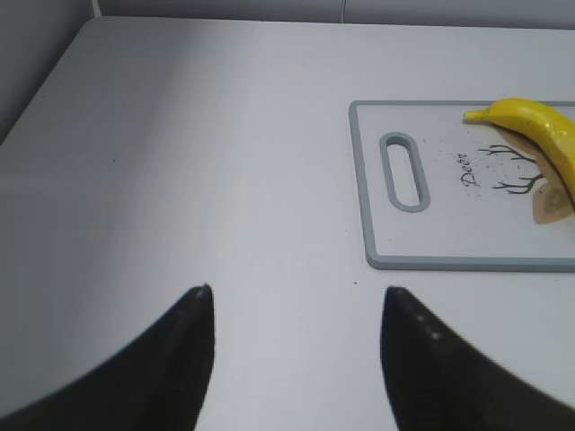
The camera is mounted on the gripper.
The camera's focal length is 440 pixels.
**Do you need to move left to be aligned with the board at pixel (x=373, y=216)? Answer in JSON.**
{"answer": false}

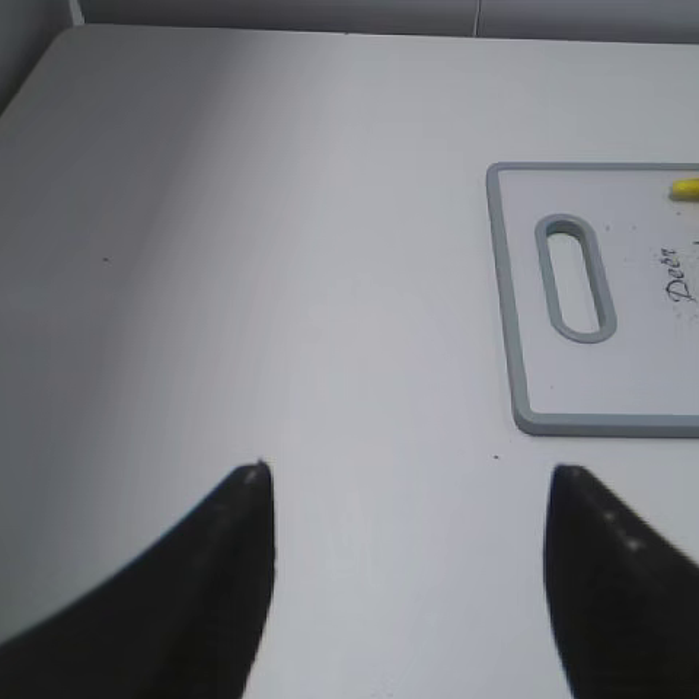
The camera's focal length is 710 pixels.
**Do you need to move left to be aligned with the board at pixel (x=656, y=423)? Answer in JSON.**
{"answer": false}

